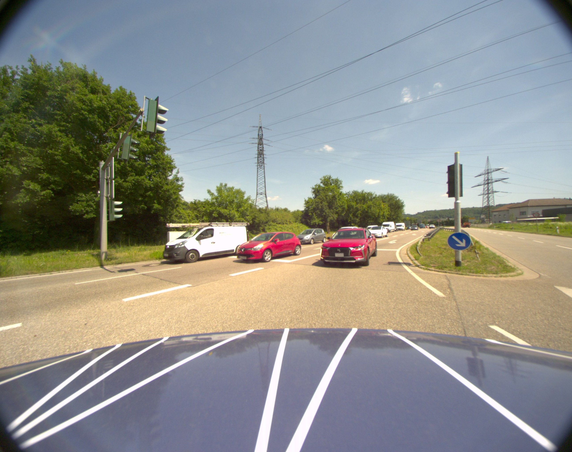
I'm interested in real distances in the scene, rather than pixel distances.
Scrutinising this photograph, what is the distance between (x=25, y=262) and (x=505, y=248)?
28144 millimetres

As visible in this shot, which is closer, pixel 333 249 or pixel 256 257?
pixel 333 249

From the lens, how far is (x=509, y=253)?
11.0 m

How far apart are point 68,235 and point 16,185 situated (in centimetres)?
648

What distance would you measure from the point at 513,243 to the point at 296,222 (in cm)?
3552

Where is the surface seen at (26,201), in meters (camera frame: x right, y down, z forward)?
(-15.82, -1.62, 12.21)

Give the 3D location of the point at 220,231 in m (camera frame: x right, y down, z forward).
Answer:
(-3.97, 0.19, 11.92)

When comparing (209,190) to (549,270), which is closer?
(549,270)

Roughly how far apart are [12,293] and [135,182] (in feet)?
37.6

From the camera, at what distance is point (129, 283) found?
7.08 m

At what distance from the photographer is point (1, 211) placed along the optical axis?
49.7 feet

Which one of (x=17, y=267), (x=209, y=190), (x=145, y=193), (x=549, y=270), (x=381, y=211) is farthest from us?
(x=381, y=211)

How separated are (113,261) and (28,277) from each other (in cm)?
296

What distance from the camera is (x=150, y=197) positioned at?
59.3 ft

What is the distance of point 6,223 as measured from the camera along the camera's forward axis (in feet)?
44.7

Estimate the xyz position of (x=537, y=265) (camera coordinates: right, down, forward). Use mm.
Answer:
(9593, 1435, 7683)

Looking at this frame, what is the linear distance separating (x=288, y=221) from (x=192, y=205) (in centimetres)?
2214

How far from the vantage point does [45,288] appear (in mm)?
6826

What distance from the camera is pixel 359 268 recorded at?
783cm

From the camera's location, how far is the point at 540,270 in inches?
267

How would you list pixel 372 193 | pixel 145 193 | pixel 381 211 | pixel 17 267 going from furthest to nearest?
pixel 381 211 → pixel 372 193 → pixel 145 193 → pixel 17 267

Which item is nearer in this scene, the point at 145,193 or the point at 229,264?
the point at 229,264

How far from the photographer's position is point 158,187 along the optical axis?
64.8 ft
